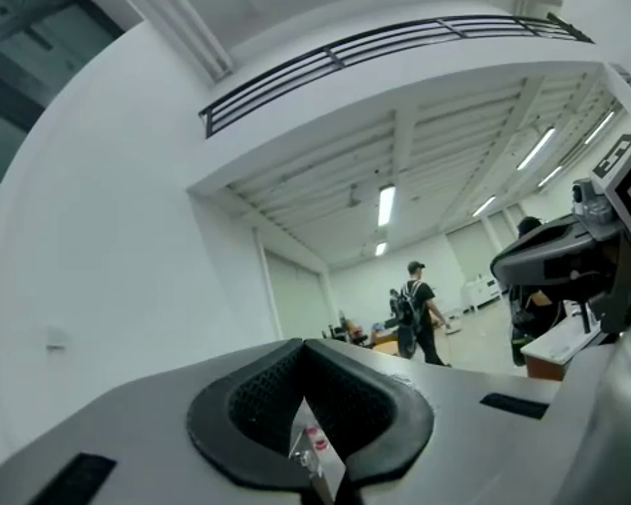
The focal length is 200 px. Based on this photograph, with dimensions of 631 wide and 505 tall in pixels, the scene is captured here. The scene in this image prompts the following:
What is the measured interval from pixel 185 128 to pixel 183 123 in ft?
0.223

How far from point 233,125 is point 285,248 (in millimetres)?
2341

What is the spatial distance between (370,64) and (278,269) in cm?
298.2

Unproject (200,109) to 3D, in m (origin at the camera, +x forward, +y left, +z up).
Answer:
(2.037, 1.485, 1.868)

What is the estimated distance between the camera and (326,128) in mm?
1389

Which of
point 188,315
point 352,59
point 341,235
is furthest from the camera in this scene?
point 341,235

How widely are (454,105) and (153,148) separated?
2.923 metres

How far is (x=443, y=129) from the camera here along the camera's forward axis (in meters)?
1.971

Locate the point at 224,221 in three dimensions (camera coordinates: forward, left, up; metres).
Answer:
(1.962, 0.951, 0.317)

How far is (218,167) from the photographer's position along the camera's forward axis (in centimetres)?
143.5

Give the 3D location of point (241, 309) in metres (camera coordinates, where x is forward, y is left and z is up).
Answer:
(1.762, 0.677, -0.538)

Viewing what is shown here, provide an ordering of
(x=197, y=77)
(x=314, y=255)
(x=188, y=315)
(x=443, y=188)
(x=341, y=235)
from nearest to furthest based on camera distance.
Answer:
(x=188, y=315)
(x=197, y=77)
(x=443, y=188)
(x=341, y=235)
(x=314, y=255)

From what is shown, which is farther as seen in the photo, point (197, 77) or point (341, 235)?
point (341, 235)

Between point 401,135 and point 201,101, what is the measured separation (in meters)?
2.622

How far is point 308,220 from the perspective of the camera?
331.5 cm

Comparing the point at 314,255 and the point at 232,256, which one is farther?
the point at 314,255

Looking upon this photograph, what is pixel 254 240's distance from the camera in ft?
8.295

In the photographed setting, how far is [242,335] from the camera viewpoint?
1.645 m

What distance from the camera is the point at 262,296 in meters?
2.249

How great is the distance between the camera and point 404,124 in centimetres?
167.6

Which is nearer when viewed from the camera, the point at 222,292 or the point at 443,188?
the point at 222,292

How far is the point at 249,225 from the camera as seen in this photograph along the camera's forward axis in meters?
2.512

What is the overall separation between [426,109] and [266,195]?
6.654 ft
